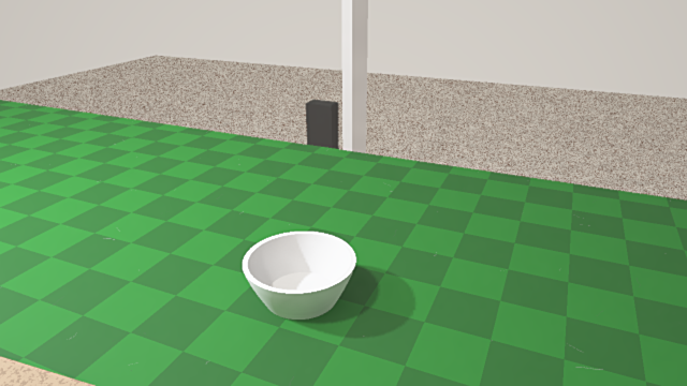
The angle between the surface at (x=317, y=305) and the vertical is 24 degrees.
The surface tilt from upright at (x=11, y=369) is 90 degrees.
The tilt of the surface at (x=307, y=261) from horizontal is 65 degrees.
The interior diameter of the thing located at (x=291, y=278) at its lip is 7.5 centimeters.
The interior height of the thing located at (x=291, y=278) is 2.9 centimeters.
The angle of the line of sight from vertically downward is 65 degrees.
